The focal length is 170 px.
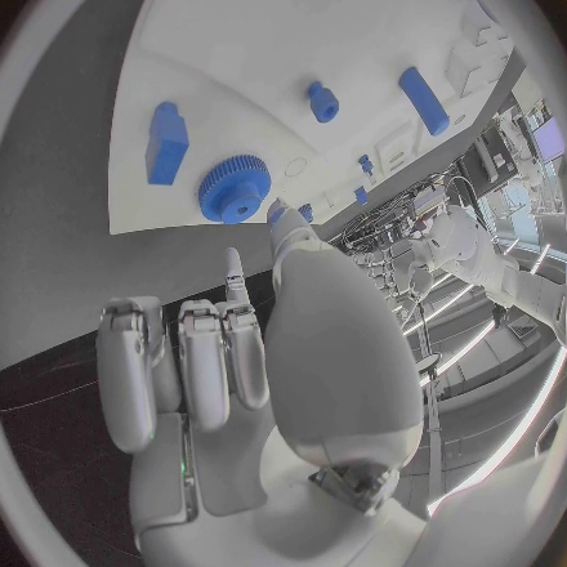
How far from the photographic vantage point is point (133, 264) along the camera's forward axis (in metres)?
0.15

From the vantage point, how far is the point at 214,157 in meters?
0.10

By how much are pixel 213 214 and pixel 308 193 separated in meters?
0.14

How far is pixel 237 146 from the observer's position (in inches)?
3.89

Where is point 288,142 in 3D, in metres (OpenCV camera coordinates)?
(0.004, -0.087, 0.117)

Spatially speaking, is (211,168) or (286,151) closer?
(211,168)

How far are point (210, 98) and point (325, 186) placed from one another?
7.24 inches

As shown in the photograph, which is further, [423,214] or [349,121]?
[423,214]

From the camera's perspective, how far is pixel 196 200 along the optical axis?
0.12 metres

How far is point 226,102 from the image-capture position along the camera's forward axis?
6.7 centimetres

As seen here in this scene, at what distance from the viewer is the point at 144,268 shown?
0.17 meters

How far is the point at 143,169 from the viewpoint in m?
0.07

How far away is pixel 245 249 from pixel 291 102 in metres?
0.26

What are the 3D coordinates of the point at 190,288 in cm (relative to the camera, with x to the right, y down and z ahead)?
(-21.0, 0.8, 35.5)

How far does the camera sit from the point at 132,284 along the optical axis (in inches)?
7.26

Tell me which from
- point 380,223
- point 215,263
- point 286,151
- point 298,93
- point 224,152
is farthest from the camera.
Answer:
point 380,223

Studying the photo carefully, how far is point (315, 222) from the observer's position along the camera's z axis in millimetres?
349

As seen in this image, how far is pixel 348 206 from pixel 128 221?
407 mm

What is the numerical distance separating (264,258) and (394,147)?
360 millimetres

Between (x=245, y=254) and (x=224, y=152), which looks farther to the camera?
(x=245, y=254)

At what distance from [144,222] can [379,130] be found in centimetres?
23.3

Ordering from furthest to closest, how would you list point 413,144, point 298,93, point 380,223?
1. point 380,223
2. point 413,144
3. point 298,93

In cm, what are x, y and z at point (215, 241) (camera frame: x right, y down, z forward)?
(-9.3, -4.6, 22.4)
